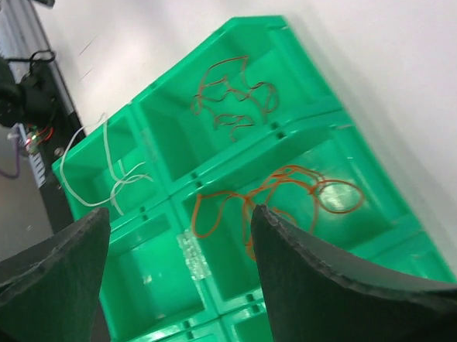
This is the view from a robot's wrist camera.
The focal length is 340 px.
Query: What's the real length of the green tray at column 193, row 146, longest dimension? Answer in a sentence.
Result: In real life, the green tray at column 193, row 146 is about 18.1 centimetres long.
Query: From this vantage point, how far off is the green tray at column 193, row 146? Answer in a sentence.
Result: The z-distance from the camera to the green tray at column 193, row 146 is 41.6 centimetres.
